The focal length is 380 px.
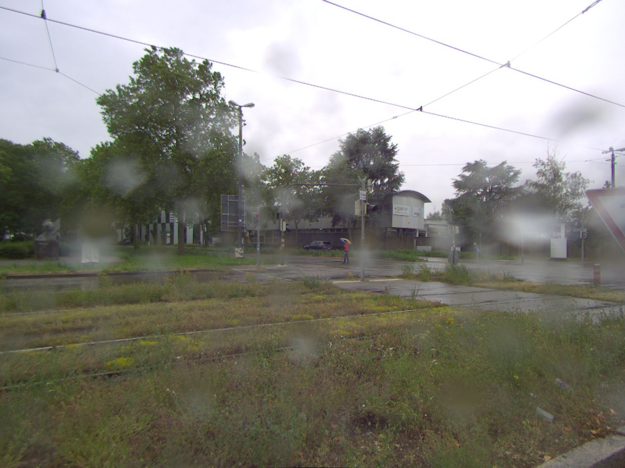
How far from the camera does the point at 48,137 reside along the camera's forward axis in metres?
66.1

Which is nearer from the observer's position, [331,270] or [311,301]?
[311,301]

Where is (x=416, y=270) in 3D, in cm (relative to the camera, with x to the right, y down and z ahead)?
(430, 146, 1582)

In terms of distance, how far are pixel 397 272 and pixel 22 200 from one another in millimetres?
47452

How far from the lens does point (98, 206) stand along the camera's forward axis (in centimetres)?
3906

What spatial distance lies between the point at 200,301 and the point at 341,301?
3.09 m

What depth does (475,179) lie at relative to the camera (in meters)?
74.4

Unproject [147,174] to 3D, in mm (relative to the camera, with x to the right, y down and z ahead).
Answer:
(-13581, -4700, 31856)

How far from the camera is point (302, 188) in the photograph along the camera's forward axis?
182 ft

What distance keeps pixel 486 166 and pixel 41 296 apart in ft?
266

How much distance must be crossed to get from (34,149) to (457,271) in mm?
70073

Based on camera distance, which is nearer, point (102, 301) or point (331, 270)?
point (102, 301)

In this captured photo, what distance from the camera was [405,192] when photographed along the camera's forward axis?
61.4 m

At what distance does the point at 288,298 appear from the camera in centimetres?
918

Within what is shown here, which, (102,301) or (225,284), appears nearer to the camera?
(102,301)

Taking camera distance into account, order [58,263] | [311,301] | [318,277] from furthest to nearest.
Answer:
[58,263]
[318,277]
[311,301]

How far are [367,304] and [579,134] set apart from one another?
5.19 meters

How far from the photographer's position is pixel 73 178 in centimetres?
4817

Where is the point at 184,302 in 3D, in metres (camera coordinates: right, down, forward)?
(-2.78, 1.43, 8.40)

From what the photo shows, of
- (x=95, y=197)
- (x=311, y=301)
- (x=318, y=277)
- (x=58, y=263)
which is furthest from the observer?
(x=95, y=197)

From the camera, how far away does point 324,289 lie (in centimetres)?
1066

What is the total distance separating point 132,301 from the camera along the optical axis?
8.91 m

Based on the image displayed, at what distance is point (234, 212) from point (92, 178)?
22.9 meters
